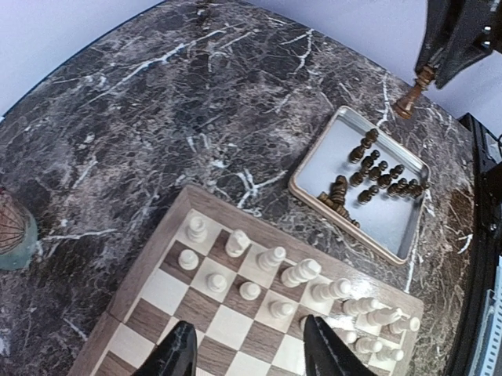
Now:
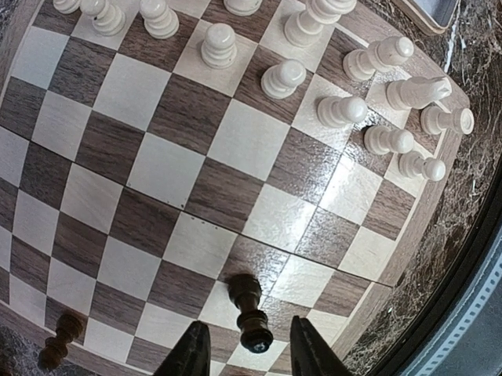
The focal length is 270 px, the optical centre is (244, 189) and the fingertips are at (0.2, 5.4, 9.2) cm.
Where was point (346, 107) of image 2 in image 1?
[345, 335]
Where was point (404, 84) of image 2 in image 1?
[376, 314]
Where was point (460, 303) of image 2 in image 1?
out of view
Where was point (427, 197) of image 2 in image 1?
[398, 368]
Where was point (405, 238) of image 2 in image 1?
out of view
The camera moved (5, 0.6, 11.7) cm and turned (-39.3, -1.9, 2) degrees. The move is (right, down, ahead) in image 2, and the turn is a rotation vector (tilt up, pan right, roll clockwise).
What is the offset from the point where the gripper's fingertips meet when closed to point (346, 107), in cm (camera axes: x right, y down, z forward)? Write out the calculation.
Same point in image 1: (345, 335)
Lens distortion: too large to triangulate
Estimated depth: about 10.1 cm
Right of the camera: about 4.1 cm
Down from the camera: about -3.3 cm
From the fingertips = (right, down, depth) - fingertips = (4.1, -3.3, 10.1) - (0.2, 5.4, 9.2) = (3.9, -8.7, 0.9) cm
Between the fingers? no
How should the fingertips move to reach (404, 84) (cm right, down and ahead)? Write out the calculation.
Same point in image 1: (376, 314)
Lens distortion: too large to triangulate
Estimated depth: about 11.2 cm
Right of the camera: about 8.0 cm
Down from the camera: about -5.2 cm
From the fingertips = (right, down, depth) - fingertips = (8.0, -5.2, 11.2) - (0.2, 5.4, 9.2) = (7.8, -10.6, 2.0) cm
Between the fingers? no
